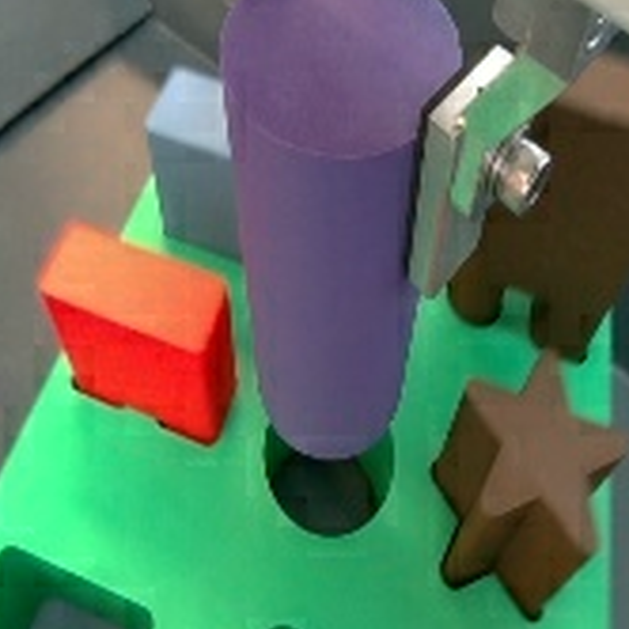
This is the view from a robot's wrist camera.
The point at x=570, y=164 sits 20 cm from the camera.
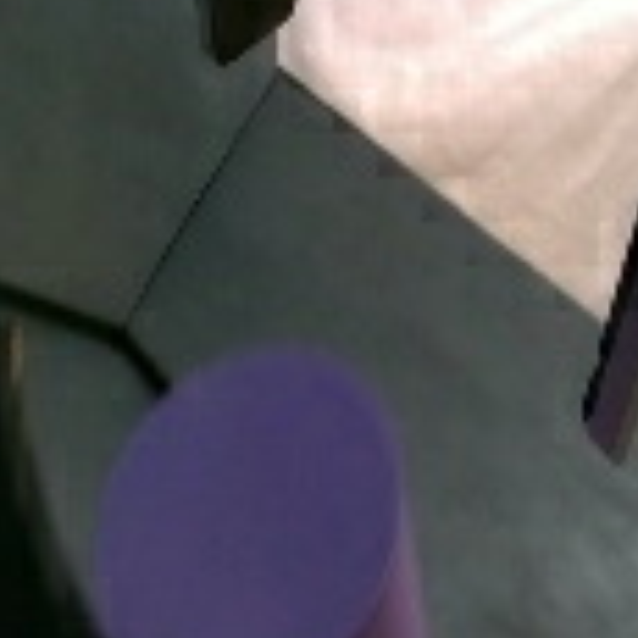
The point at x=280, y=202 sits 53 cm from the camera.
